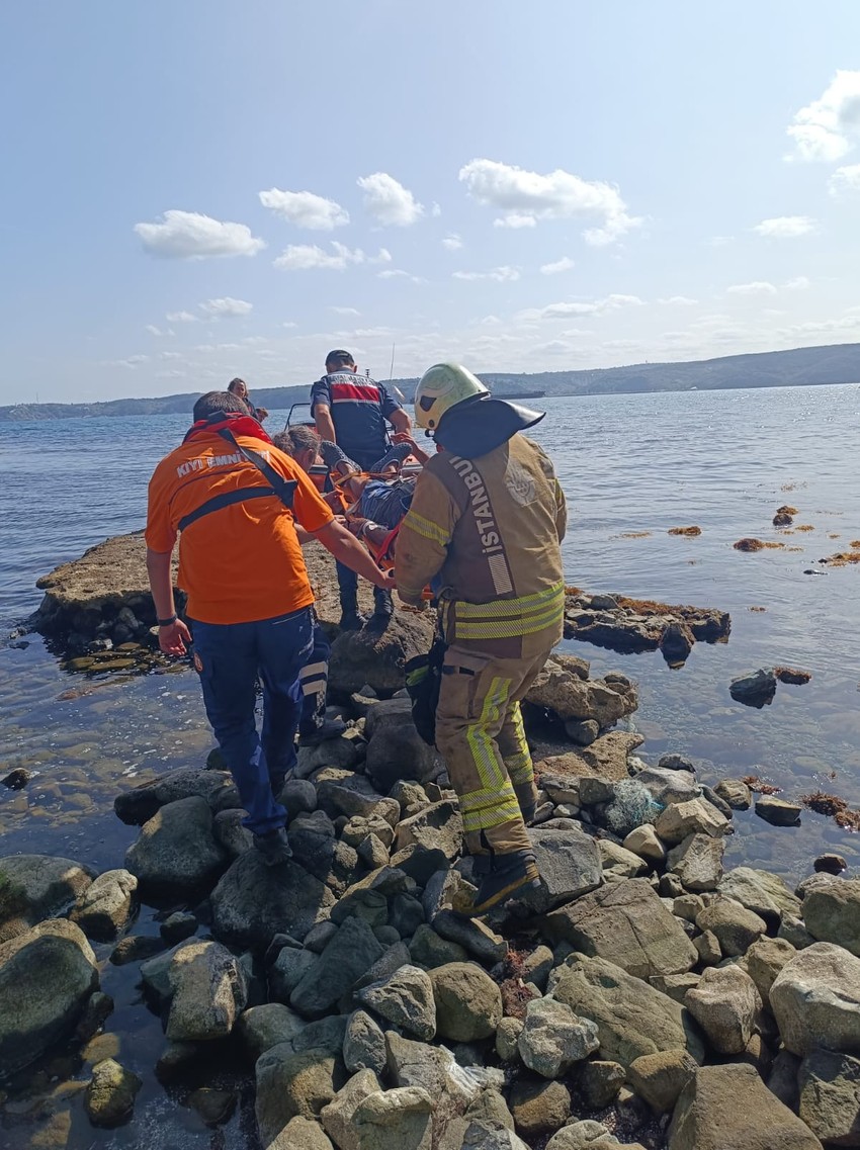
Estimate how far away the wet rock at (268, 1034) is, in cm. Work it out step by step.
Edge pixels: (245, 1046), (300, 1017)
True size ≈ 30.0 cm
Size in pixels = √((300 − 245)² + (1046 − 1017)²) = 62 px
Focal length ≈ 750 px
Depth = focal length × true size ÷ size in pixels = 750 × 30.0 ÷ 62 = 362.9 cm
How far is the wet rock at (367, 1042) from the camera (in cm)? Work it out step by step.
Edge pixels: (360, 1009), (360, 1071)
True size ≈ 27.1 cm
Size in pixels = 1071 − 1009 = 62 px
Depth = focal length × true size ÷ size in pixels = 750 × 27.1 ÷ 62 = 327.8 cm
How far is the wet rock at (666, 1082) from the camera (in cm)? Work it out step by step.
Edge pixels: (688, 1052), (653, 1112)
True size ≈ 28.1 cm
Size in pixels = √((688 − 653)² + (1112 − 1052)²) = 69 px
Depth = focal length × true size ÷ size in pixels = 750 × 28.1 ÷ 69 = 305.4 cm
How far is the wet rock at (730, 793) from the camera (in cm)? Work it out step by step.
Edge pixels: (720, 780), (749, 808)
True size ≈ 32.2 cm
Size in pixels = √((749 − 720)² + (808 − 780)²) = 40 px
Depth = focal length × true size ÷ size in pixels = 750 × 32.2 ÷ 40 = 603.8 cm
